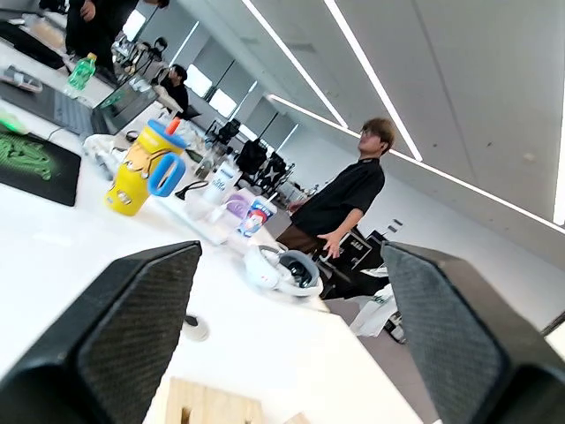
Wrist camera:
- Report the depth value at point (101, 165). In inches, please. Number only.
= 27.0
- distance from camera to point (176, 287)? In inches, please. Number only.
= 3.1
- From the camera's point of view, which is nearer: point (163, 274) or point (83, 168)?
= point (163, 274)
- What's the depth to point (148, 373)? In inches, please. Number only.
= 2.6
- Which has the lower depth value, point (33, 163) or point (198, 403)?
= point (198, 403)
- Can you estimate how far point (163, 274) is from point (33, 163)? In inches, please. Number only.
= 25.6
